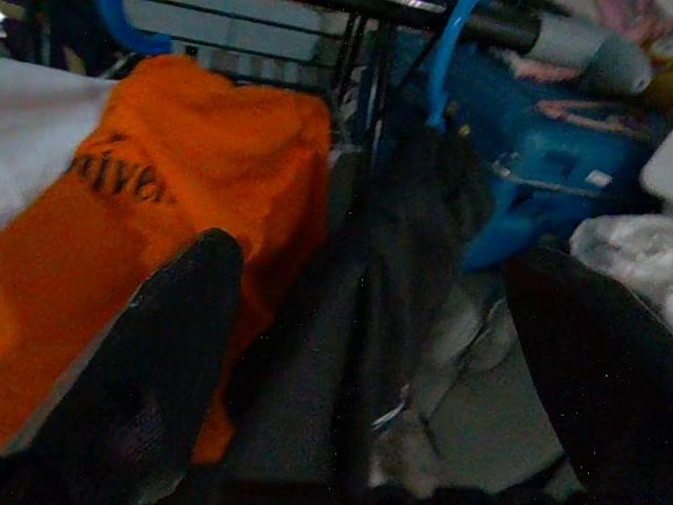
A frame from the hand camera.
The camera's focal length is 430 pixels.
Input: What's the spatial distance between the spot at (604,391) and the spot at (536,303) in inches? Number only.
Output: 0.9
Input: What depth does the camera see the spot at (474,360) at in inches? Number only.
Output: 29.1
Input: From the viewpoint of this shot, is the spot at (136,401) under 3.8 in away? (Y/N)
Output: Y
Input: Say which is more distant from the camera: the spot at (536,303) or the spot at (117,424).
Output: spot at (536,303)
